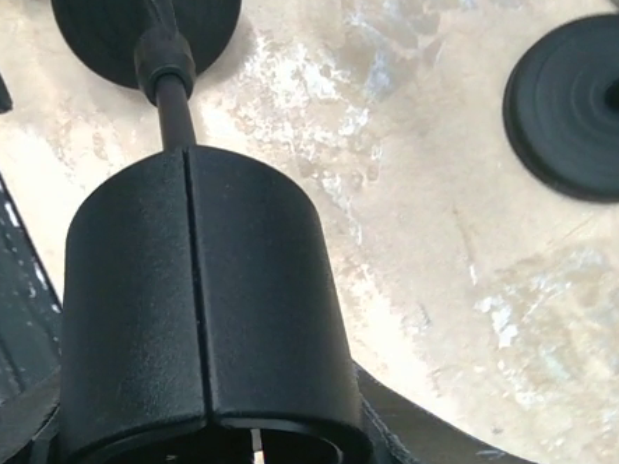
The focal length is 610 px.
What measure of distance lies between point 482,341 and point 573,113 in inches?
5.39

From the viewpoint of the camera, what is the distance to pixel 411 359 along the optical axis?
357mm

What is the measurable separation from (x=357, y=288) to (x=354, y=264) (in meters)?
0.014

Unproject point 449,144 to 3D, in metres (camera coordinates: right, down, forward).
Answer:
(0.081, -0.051, 0.381)

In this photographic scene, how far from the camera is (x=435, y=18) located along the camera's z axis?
15.58 inches

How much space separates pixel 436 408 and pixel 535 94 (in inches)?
7.36

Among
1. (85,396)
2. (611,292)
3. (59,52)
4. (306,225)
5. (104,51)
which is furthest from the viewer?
(59,52)

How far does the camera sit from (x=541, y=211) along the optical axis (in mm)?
374

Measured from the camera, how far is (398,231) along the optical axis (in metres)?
0.371

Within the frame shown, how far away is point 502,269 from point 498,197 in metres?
0.042

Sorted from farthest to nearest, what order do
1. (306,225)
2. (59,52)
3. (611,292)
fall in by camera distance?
1. (59,52)
2. (611,292)
3. (306,225)

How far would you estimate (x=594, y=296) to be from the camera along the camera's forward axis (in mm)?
365

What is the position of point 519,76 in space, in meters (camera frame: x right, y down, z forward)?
(0.118, -0.089, 0.376)

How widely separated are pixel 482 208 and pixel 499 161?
1.19 inches

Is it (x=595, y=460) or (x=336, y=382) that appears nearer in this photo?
(x=336, y=382)

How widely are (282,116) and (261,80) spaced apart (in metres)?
0.028

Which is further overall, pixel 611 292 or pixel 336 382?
pixel 611 292

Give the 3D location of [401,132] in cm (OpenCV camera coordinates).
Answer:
(5.3, -6.0, 38.2)

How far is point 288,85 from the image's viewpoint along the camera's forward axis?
387mm

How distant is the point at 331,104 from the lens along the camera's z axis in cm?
38.5

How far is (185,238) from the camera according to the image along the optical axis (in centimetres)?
8.9

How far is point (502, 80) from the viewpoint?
0.389 m
